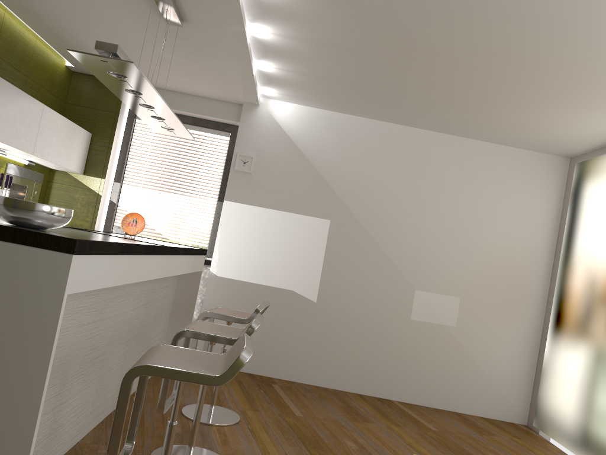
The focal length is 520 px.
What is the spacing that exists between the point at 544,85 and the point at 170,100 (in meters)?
3.56

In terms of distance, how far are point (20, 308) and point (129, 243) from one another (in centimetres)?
67

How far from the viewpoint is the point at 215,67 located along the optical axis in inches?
176

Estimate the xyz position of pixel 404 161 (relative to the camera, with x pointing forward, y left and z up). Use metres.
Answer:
(5.37, -1.04, 0.68)

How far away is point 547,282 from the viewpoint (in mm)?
5350

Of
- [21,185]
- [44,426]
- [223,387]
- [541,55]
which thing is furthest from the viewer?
[21,185]

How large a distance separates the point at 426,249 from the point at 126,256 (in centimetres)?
357

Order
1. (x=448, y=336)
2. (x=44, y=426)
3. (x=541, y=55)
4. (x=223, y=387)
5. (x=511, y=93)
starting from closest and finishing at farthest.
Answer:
(x=44, y=426), (x=541, y=55), (x=511, y=93), (x=223, y=387), (x=448, y=336)

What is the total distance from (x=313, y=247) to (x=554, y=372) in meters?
2.56

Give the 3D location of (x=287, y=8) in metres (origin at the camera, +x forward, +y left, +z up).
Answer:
(3.33, 0.10, 1.39)

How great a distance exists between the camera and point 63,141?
4.80 meters

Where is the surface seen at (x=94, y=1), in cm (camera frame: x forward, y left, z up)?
(358, 142, 154)

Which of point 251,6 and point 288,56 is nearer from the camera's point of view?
point 251,6

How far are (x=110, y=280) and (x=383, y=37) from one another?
2.35m

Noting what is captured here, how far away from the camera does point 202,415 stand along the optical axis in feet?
12.1

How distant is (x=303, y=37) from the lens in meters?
3.71

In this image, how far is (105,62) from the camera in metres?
2.60

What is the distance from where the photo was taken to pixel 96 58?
8.42ft

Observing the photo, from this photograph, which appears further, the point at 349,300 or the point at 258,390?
the point at 349,300

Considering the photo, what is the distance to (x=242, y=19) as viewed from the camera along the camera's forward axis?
134 inches

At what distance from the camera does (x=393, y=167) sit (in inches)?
211

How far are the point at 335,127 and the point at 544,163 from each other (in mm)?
2184

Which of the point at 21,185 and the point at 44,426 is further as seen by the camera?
the point at 21,185
